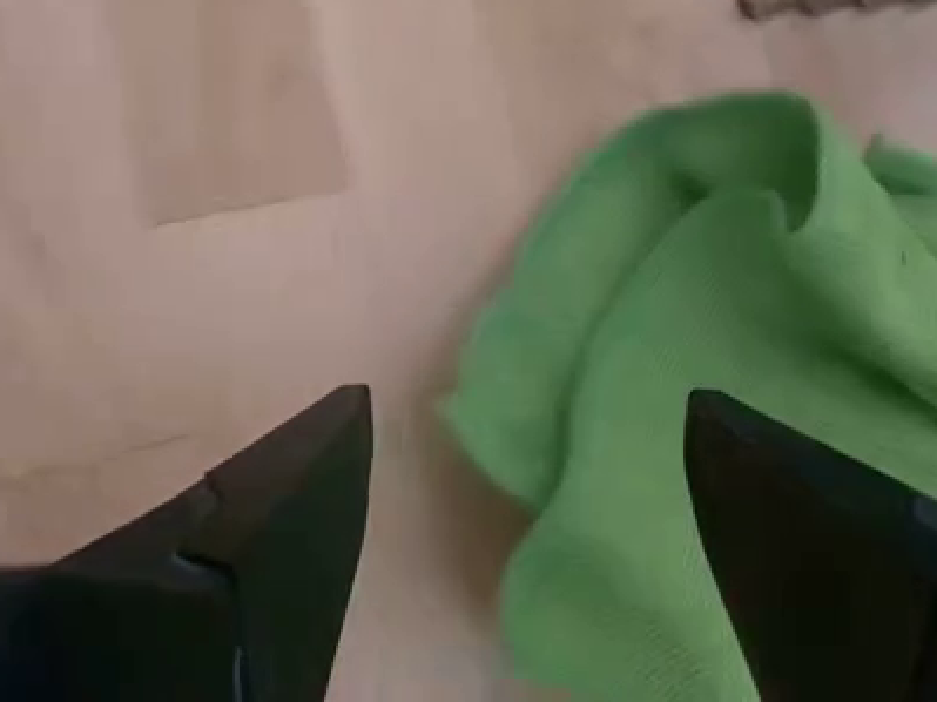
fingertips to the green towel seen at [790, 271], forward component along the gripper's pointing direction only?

61 millimetres

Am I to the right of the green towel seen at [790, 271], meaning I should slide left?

no

